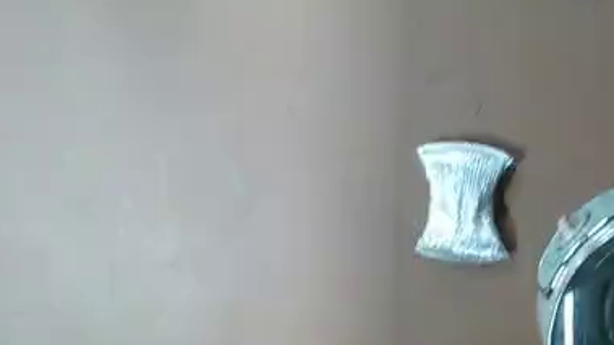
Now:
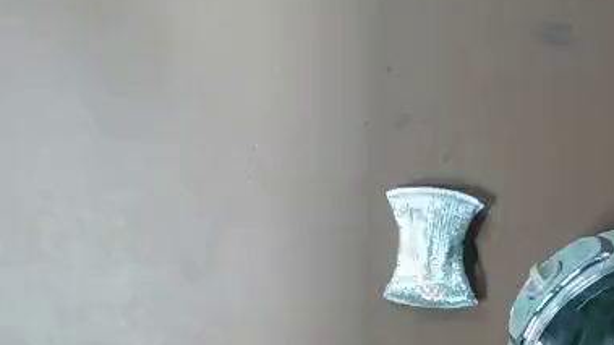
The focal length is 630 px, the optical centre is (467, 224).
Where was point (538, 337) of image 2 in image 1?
[566, 286]
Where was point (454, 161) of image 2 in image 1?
[481, 116]
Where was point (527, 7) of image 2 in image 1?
out of view
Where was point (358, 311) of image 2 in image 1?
[390, 266]
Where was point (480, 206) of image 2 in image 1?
[509, 160]
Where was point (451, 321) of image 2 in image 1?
[482, 273]
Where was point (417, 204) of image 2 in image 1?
[447, 160]
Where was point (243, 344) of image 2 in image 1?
[280, 298]
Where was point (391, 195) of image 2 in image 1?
[422, 151]
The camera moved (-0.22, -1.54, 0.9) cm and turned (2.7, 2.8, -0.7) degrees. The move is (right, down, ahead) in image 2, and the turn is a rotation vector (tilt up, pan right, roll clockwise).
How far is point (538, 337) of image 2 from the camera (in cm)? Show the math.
Match in image 1: (566, 286)
Lens distortion: small
Without the rotation = (566, 286) rotated by (-2.7, -2.8, 0.7) degrees = (534, 317)
Shift in y = 317 - 337 = -20 px
Pixels from centre = 317 - 224 = 93 px
Depth = (focal length * move down - pixels from centre * move ahead) / shift = (630 * (-1.54) - 93 * 0.9) / (-20) = (-970.2 - 83.7) / (-20) = -1053.9 / (-20) = 52.7 cm
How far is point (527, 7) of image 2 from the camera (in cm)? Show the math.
Match in image 1: out of view, so can't triangulate
Depth: about 59.7 cm
